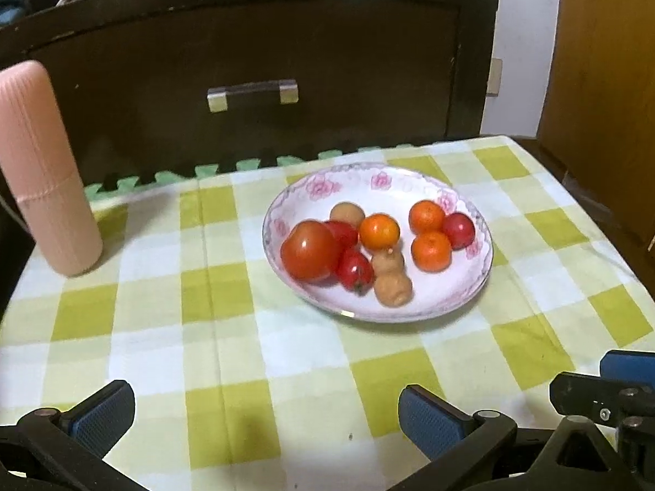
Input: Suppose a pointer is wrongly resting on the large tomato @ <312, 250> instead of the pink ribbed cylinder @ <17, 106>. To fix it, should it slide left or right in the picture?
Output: Left.
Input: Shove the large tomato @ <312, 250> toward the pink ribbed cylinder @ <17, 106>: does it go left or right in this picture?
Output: Left.
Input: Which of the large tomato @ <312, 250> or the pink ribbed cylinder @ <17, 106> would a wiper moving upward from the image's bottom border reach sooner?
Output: The large tomato.
